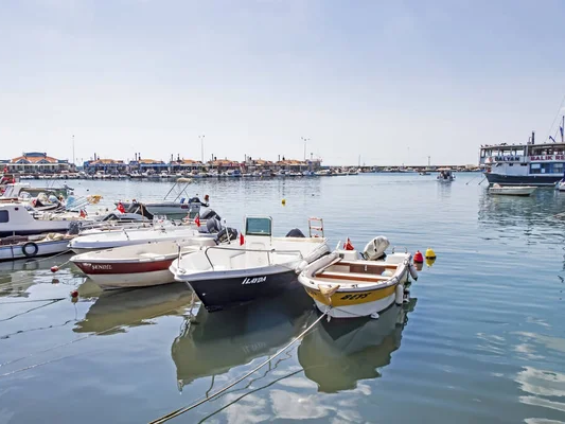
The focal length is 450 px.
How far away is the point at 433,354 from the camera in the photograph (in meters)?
10.1

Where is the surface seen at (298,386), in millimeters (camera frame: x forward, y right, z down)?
(8808, 311, 3411)

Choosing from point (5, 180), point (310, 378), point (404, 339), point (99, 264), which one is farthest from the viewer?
point (5, 180)

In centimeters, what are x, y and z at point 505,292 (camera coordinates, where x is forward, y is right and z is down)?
(1501, 738, 266)

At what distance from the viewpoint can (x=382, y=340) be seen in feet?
36.0

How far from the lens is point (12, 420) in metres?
7.59

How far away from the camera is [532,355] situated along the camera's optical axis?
10.0 meters

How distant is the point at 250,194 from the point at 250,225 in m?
56.4

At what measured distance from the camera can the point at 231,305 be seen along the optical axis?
12.8 metres

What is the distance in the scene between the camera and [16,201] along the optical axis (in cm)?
2781

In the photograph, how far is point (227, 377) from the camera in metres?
9.24

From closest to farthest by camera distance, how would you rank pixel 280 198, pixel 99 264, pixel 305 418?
pixel 305 418 → pixel 99 264 → pixel 280 198

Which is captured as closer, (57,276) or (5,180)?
(57,276)

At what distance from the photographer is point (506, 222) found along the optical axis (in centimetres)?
3478

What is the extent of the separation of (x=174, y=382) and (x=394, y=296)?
6.82 metres

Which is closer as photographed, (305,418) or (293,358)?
(305,418)

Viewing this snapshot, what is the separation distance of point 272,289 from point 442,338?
189 inches

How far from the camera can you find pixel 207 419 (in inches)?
301

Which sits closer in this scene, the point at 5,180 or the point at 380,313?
the point at 380,313

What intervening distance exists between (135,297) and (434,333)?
9448 mm

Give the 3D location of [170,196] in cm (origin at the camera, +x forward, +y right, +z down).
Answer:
(7194, -1800, -245)

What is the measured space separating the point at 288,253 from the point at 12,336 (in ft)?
26.2

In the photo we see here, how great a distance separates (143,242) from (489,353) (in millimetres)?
13541
